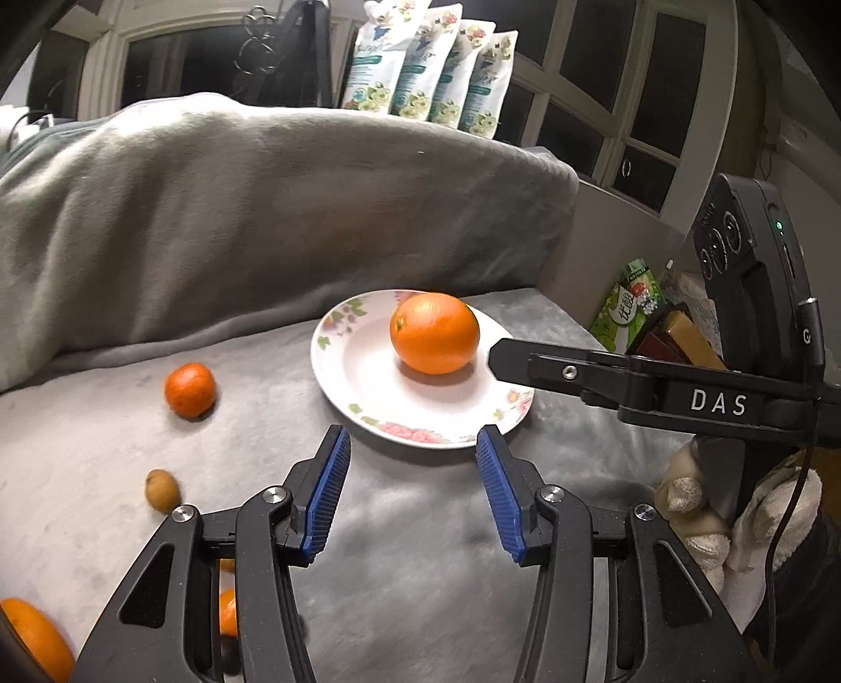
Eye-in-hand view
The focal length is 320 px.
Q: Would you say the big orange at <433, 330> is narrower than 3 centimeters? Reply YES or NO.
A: NO
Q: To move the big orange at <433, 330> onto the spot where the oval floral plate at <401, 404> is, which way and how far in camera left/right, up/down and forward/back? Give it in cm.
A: 2.3 centimeters left; 5.4 centimeters down; 1.6 centimeters forward
